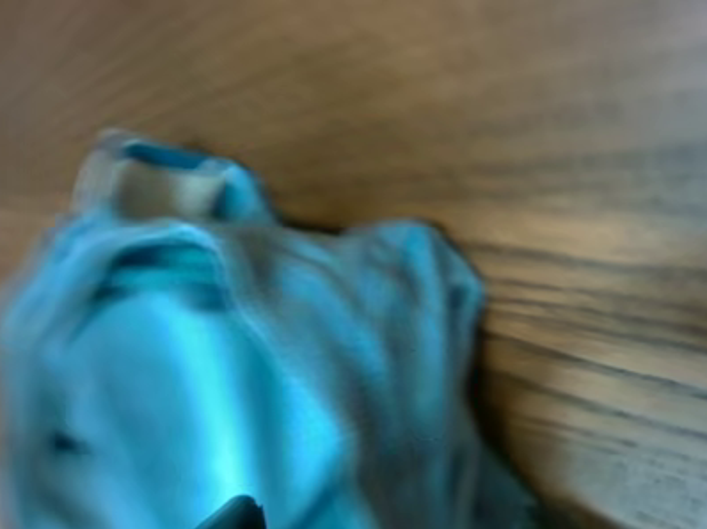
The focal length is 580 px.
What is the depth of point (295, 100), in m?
0.156
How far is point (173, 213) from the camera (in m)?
0.164
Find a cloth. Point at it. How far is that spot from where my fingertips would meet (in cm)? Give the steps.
Where the fingertips would meet: pixel (389, 528), depth ≈ 9.5 cm
Cloth: pixel (231, 352), depth ≈ 11.2 cm
Forward = object depth - fingertip depth = 11.2 - 9.5 = 1.7 cm
Right of the fingertips ≈ -3.1 cm
Down from the fingertips ≈ -2.8 cm
Straight-line distance = √(forward² + right² + down²) = √(1.7² + (-3.1)² + (-2.8)²) = 4.5 cm
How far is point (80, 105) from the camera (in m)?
0.232
